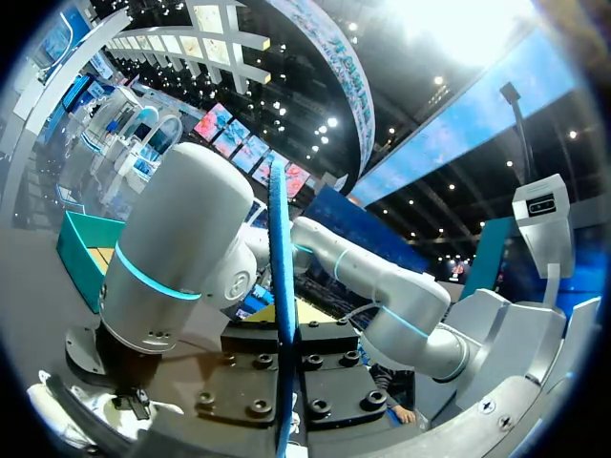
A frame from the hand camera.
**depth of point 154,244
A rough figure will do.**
0.12 metres

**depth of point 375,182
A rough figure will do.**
5.43 metres

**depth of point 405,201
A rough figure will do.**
5.82 metres

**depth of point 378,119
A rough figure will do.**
4.29 metres

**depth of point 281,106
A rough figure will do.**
5.51 metres

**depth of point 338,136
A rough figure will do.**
5.36 metres

